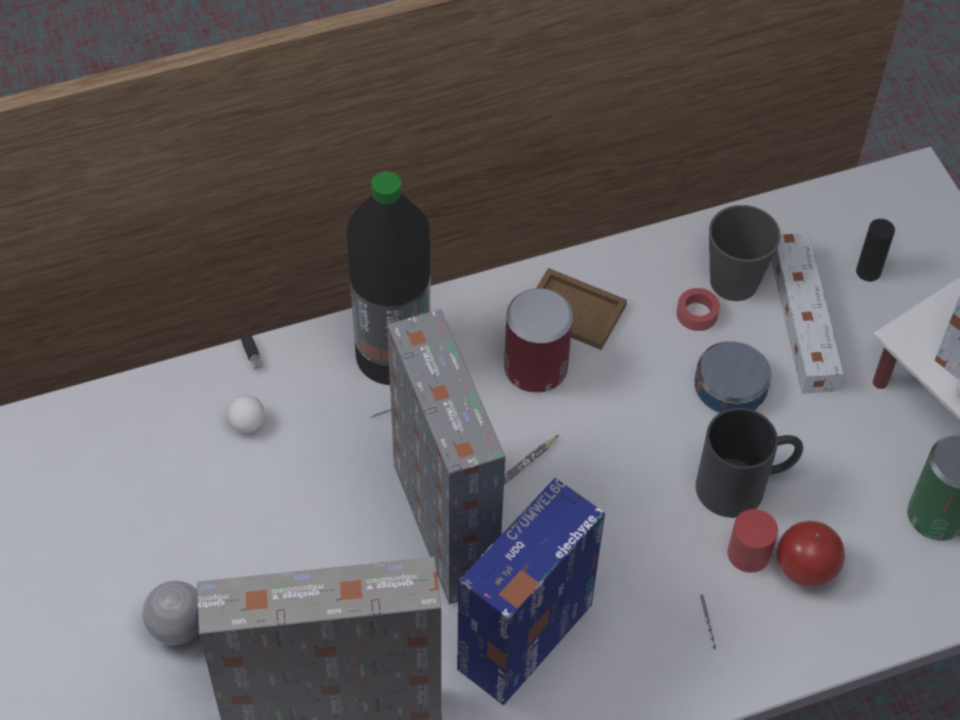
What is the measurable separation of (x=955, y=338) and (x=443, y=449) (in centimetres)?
60.8

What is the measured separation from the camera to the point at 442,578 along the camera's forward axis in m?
1.961

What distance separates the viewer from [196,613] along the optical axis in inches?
72.65

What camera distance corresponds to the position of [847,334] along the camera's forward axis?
85.68 inches

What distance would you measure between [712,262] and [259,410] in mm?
554

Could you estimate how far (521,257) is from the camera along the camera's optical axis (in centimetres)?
248.6

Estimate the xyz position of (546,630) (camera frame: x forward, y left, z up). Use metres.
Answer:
(1.876, -0.067, -0.274)

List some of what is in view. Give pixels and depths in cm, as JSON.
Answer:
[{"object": "tray", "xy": [587, 307], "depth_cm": 218.9}, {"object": "plug", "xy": [251, 351], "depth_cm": 213.3}]

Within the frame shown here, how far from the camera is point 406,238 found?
1927 mm

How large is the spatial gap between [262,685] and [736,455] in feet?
2.045

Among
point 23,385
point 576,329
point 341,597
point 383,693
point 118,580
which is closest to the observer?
point 341,597

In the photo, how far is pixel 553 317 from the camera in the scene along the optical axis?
2.049m

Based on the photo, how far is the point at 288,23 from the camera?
11.803ft

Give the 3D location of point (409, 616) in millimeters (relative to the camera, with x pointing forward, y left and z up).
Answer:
(1656, 63, -230)

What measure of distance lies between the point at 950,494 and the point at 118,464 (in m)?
0.905

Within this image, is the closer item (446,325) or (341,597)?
(341,597)

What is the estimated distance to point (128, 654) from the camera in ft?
6.342

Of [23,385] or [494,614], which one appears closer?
[494,614]
